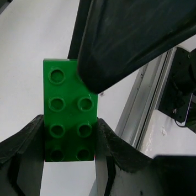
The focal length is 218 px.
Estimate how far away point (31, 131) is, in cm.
11.2
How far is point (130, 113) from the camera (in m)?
0.499
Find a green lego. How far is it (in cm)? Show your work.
Position in the image: (68, 102)
Edge pixels: (70, 59), (70, 161)
Size in pixels = 161 - 59 = 102 px
Actual size ~ 6.4 cm
Distance = focal length * actual size / size in pixels = 218 * 6.4 / 102 = 13.7 cm
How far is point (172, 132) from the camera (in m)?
0.502
